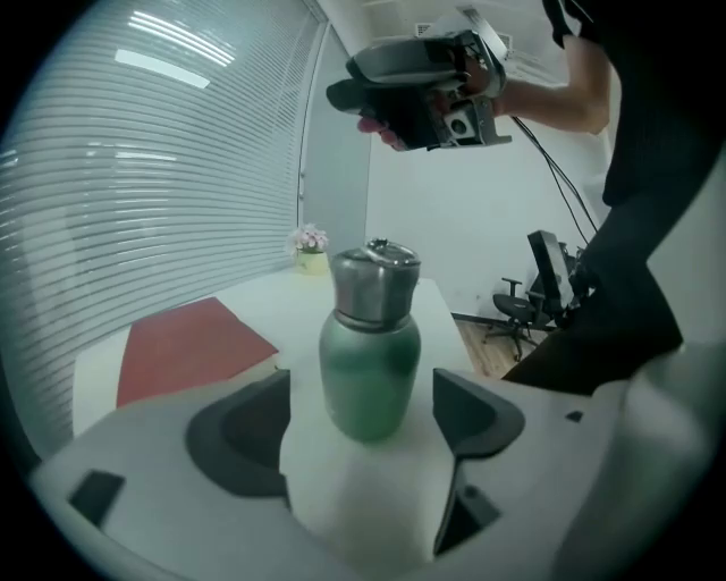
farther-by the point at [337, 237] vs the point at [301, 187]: 46.4 centimetres
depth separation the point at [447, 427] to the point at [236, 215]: 38.8 centimetres
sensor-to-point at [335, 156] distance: 88.9 centimetres
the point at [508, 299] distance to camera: 147.2 centimetres
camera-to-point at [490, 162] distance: 132.9 centimetres
